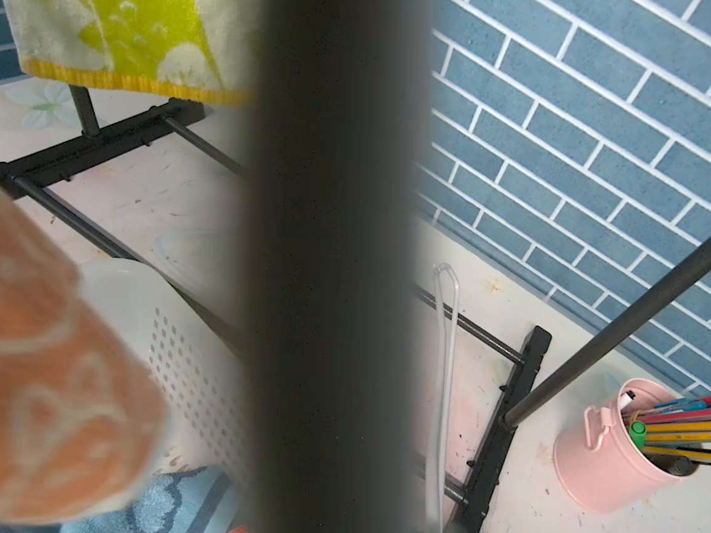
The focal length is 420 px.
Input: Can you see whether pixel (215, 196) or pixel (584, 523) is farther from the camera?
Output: pixel (215, 196)
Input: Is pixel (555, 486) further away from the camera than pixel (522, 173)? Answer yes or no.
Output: no
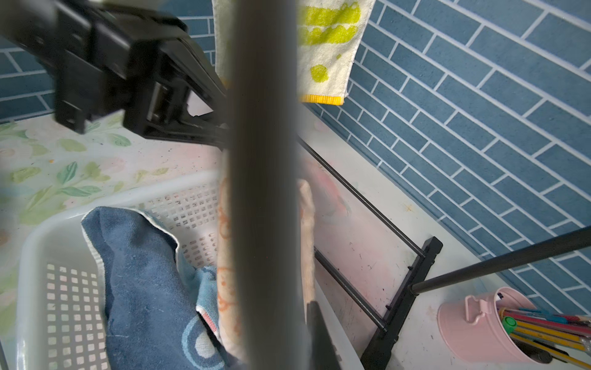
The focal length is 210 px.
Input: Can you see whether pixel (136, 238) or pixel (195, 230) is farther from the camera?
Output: pixel (195, 230)
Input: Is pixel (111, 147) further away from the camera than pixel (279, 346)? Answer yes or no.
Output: yes
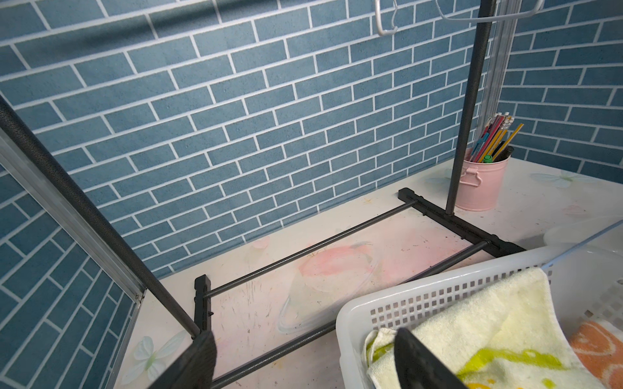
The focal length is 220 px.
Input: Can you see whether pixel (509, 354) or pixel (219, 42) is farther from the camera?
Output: pixel (219, 42)
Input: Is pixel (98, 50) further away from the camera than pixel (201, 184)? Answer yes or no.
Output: no
